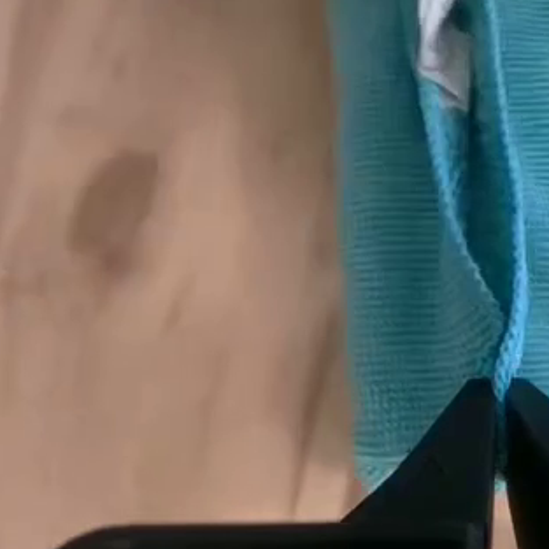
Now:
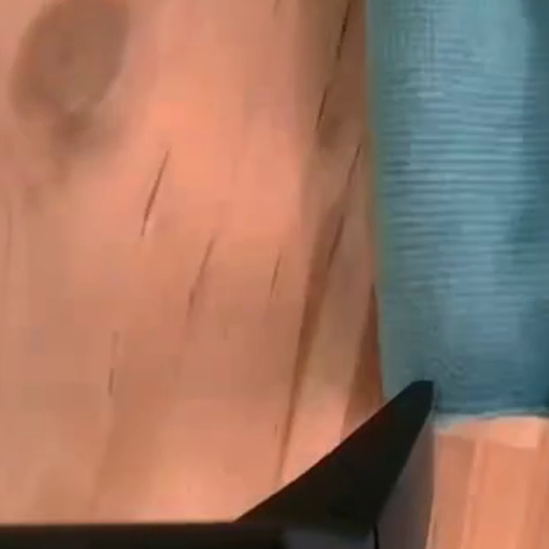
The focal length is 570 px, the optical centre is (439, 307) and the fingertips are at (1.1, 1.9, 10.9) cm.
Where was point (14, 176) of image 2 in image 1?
[67, 306]
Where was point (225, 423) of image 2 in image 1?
[237, 505]
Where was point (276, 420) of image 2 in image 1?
[283, 499]
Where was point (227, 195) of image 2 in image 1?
[236, 313]
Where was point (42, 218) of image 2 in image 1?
[88, 334]
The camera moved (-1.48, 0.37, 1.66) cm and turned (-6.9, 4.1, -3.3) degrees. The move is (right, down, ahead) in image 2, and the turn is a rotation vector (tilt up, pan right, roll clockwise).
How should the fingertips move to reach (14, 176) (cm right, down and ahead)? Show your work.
Match in image 1: (67, 306)
Lens distortion: small
With the camera's turn undone = (67, 306) rotated by (6.9, -4.1, 3.3) degrees = (4, 211)
Disparity in y = 211 - 176 = 35 px
Pixels from centre = 211 - 307 = -96 px
Depth = (focal length * move down - pixels from centre * move ahead) / disparity = (570 * 0.37 - (-96) * 1.66) / 35 = (210.9 - (-159.36)) / 35 = 370.26 / 35 = 10.6 cm
Right of the camera = (x - centre x) * depth / focal length = (14 - 439) * 10.6 / 570 = -7.9 cm
Down from the camera = (y - centre y) * depth / focal length = (176 - 307) * 10.6 / 570 = -2.4 cm
Offset = (right, down, depth) - fingertips = (-7.9, -2.4, 10.6) - (1.1, 1.9, 10.9) = (-9.0, -4.3, -0.3) cm
Between the fingers? no
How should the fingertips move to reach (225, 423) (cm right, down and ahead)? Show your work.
Match in image 1: (237, 505)
Lens distortion: small
With the camera's turn undone = (237, 505) rotated by (6.9, -4.1, 3.3) degrees = (188, 422)
Disparity in x = 188 - 225 = -37 px
Pixels from centre = 188 - 439 = -251 px
Depth = (focal length * move right - pixels from centre * move ahead) / disparity = (570 * (-1.48) - (-251) * 1.66) / (-37) = (-843.6 - (-416.66)) / (-37) = -426.94 / (-37) = 11.5 cm
Right of the camera = (x - centre x) * depth / focal length = (225 - 439) * 11.5 / 570 = -4.3 cm
Down from the camera = (y - centre y) * depth / focal length = (423 - 307) * 11.5 / 570 = 2.3 cm
Offset = (right, down, depth) - fingertips = (-4.3, 2.3, 11.5) - (1.1, 1.9, 10.9) = (-5.4, 0.4, 0.6) cm
Between the fingers? no
